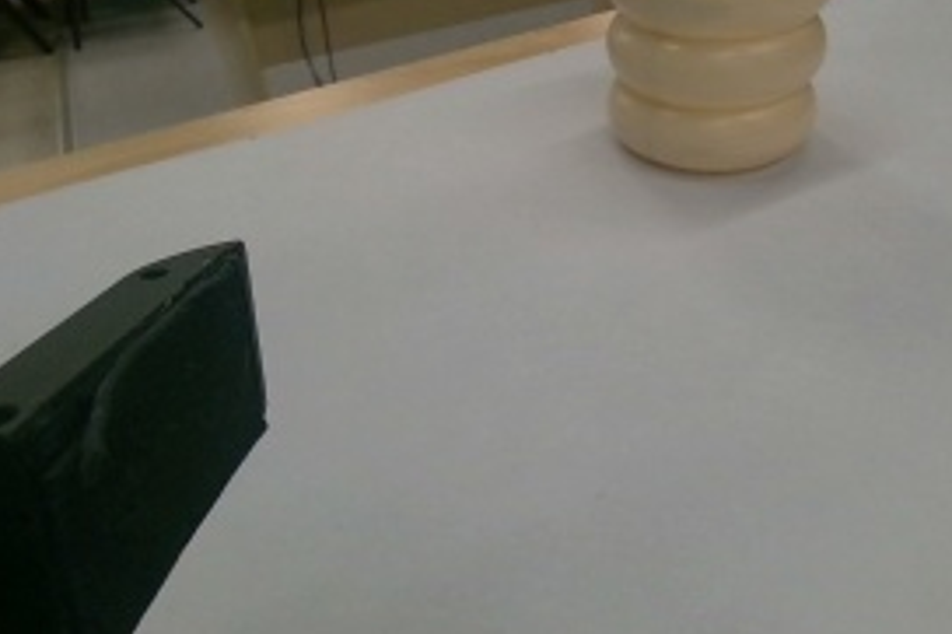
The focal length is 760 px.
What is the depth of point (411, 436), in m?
0.239
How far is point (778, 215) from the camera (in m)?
0.331
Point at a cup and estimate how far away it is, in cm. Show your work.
Pixel: (722, 43)
Edge pixels: (607, 45), (824, 45)
Span in pixels = 824 - 607 = 217 px
Real span ~ 9.8 cm
Depth = focal length * real span / span in pixels = 760 * 9.8 / 217 = 34.3 cm
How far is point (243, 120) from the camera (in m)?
0.494
